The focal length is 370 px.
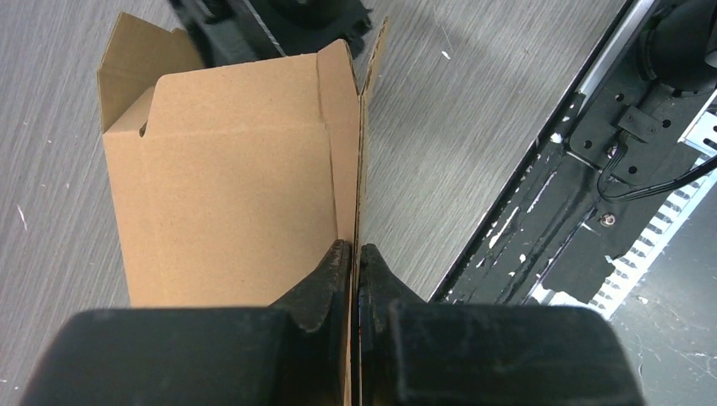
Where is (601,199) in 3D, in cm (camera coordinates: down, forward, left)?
(-0.5, 29.1, -19.6)

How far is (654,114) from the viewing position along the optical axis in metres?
0.271

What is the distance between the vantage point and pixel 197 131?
0.550ft

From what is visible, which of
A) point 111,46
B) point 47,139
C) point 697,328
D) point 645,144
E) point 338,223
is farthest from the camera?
point 47,139

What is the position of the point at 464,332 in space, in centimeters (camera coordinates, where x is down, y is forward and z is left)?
(1.1, 3.2, -0.9)

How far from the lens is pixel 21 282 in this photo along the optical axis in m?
0.364

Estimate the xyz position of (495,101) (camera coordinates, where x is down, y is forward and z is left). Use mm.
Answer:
(-83, 291, -110)

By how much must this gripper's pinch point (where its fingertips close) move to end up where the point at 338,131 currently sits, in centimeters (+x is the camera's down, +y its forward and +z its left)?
(-4.8, 0.2, 0.6)

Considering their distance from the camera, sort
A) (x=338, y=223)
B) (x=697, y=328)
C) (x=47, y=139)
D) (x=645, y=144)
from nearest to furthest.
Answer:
(x=338, y=223), (x=645, y=144), (x=697, y=328), (x=47, y=139)

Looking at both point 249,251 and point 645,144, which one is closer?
point 249,251

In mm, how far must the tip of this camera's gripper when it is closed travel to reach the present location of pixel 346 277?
42

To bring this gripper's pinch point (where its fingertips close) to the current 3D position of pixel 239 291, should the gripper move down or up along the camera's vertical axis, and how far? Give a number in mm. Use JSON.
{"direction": "down", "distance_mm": 23}

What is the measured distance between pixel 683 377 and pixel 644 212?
153 millimetres

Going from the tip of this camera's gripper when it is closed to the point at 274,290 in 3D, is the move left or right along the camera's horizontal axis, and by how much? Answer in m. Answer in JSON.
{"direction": "left", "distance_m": 0.036}

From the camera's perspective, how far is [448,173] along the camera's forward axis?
0.305 m

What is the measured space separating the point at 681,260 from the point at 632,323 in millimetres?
64

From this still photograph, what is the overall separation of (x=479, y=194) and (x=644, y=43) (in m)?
0.157

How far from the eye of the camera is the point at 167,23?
1.002 ft

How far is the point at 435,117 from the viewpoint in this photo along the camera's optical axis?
298mm

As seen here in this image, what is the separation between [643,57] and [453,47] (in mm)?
135

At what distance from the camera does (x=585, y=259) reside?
0.990ft

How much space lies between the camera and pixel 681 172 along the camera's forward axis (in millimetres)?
281

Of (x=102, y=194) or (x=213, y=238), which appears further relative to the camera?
(x=102, y=194)

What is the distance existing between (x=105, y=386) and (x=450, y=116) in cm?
29.7

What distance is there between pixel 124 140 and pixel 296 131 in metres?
0.092

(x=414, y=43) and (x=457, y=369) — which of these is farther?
(x=414, y=43)

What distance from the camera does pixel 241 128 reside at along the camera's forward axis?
0.531 ft
